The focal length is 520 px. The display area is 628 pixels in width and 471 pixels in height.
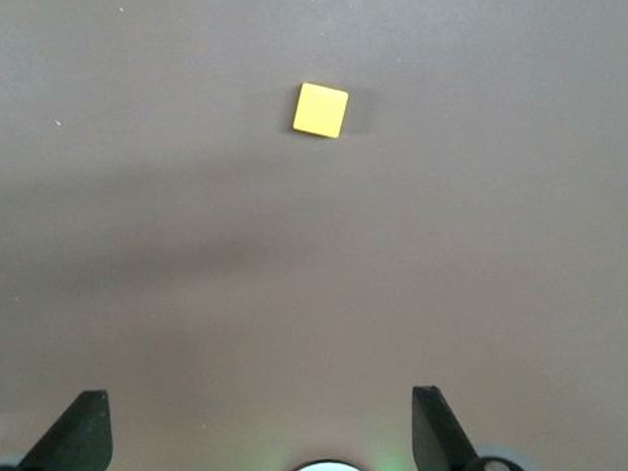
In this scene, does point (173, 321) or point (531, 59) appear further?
point (173, 321)

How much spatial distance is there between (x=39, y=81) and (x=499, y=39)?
20.83 inches

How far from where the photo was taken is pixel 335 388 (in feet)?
2.33

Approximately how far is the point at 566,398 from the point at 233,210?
0.52 meters

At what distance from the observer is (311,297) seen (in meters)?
0.67

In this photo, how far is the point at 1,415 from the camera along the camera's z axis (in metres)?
0.71

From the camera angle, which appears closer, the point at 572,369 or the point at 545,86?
the point at 545,86

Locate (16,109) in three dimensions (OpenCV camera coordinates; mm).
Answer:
(-350, -148, 581)

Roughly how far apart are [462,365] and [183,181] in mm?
438

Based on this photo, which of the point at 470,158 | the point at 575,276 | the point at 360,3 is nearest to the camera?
the point at 360,3

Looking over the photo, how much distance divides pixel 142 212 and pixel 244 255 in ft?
0.45

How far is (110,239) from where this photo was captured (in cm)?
63.5

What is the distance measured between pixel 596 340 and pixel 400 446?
302 mm

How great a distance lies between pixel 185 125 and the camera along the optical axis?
59.3 centimetres

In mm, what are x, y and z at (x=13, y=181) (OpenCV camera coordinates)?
(-366, -66, 608)

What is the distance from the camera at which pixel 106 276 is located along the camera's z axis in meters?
0.65

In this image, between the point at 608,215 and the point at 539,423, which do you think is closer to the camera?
the point at 608,215

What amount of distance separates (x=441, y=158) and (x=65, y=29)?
45.8 cm

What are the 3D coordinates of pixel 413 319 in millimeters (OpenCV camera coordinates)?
(129, 108, 679)

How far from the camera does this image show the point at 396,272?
25.93 inches

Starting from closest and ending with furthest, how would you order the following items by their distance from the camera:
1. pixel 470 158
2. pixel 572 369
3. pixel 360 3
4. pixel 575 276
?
pixel 360 3 < pixel 470 158 < pixel 575 276 < pixel 572 369

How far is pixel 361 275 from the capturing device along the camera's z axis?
65.8cm

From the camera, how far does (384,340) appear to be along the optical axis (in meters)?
0.69
